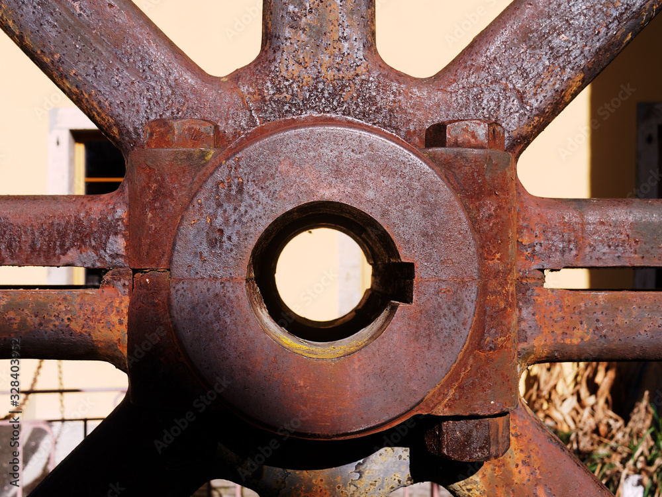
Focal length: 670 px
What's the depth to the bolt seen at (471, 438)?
43.5 cm
